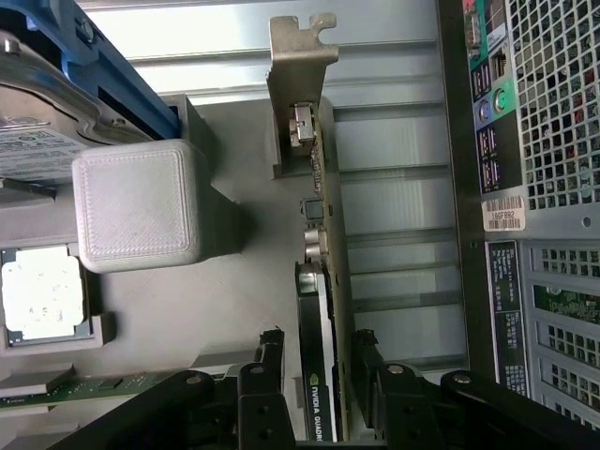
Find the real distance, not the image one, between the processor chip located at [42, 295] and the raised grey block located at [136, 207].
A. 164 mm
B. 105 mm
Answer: A
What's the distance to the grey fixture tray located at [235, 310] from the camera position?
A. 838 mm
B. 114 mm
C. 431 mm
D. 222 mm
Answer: D
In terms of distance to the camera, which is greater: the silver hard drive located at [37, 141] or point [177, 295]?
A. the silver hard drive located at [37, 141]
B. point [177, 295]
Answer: B
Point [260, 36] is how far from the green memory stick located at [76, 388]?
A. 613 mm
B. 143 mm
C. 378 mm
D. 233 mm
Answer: D
